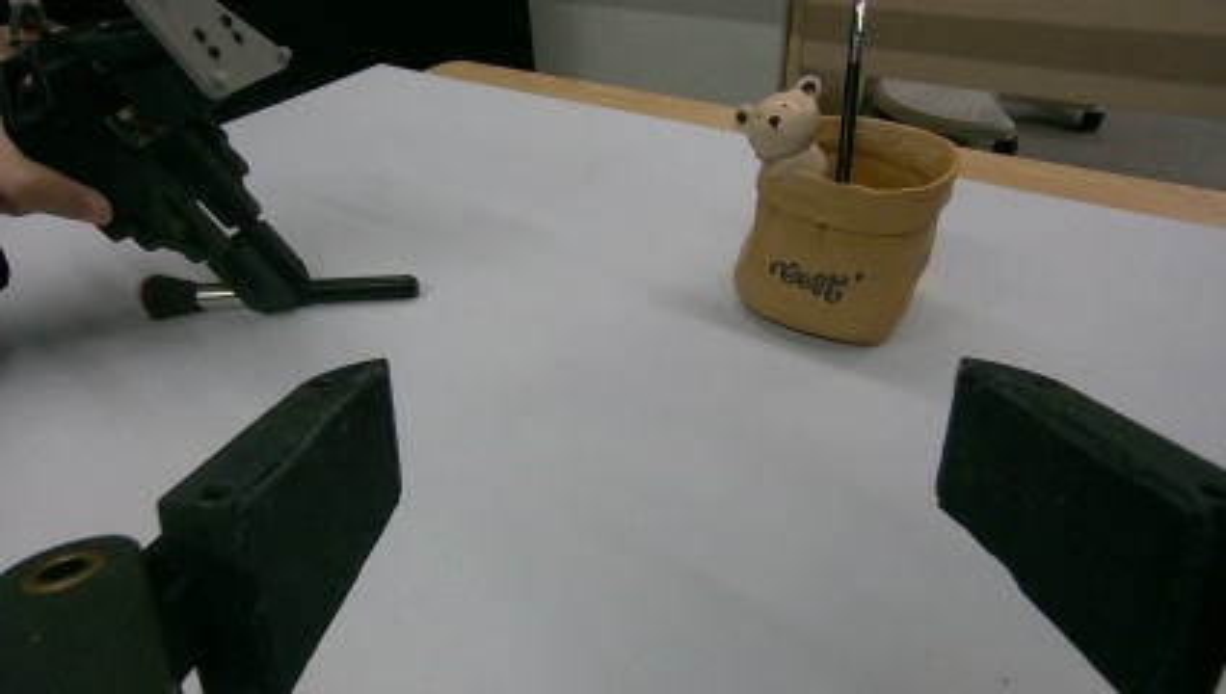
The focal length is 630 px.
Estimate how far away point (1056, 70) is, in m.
1.164
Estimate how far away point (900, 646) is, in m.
0.182
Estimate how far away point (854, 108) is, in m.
0.273
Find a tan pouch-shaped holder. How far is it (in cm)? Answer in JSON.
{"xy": [837, 250], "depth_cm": 25.0}
